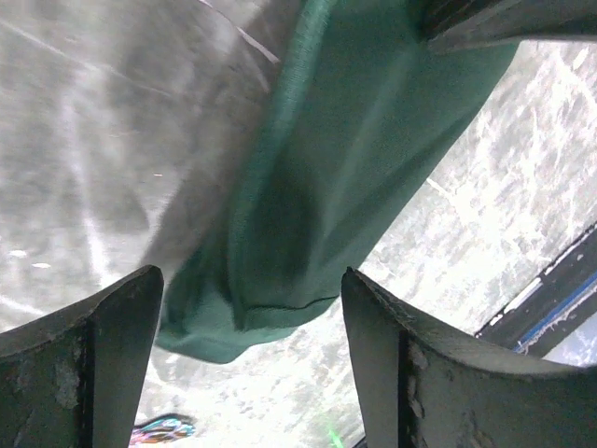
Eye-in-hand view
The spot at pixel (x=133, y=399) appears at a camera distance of 11.5 centimetres.
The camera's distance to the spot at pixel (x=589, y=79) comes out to 20.8 centimetres.
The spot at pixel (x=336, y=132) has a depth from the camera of 14.3 centimetres.
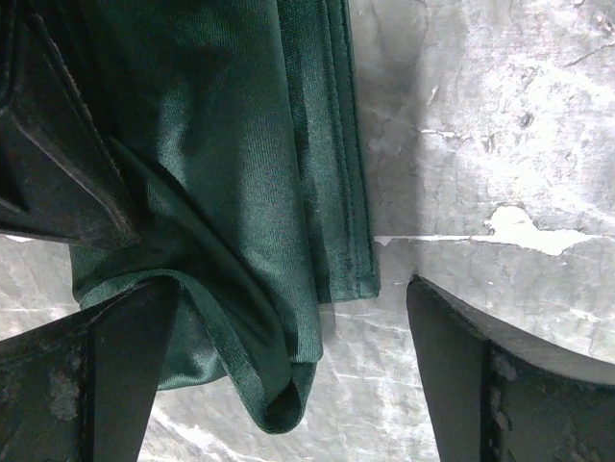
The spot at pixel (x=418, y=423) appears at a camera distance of 18.5 centimetres.
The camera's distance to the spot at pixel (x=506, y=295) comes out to 14.9 centimetres.
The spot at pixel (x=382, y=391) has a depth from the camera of 17.8 centimetres.
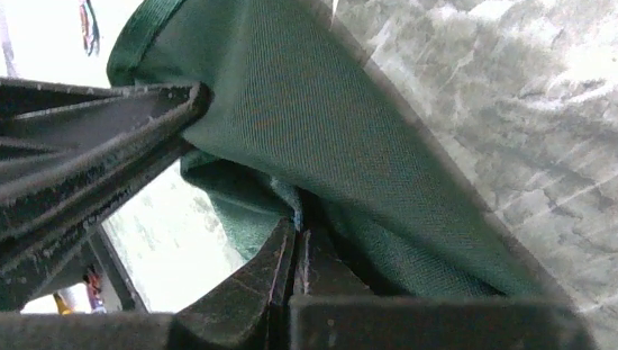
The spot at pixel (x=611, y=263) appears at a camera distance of 8.6 centimetres.
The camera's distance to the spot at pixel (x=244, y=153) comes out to 12.0 centimetres.
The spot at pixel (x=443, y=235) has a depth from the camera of 10.5 centimetres.
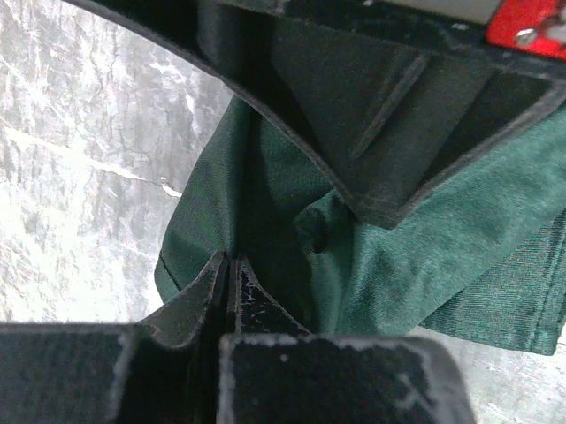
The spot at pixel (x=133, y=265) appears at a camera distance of 18.8 centimetres.
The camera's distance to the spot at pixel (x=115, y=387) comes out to 3.0 centimetres.
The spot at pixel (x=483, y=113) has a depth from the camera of 8.2 centimetres.
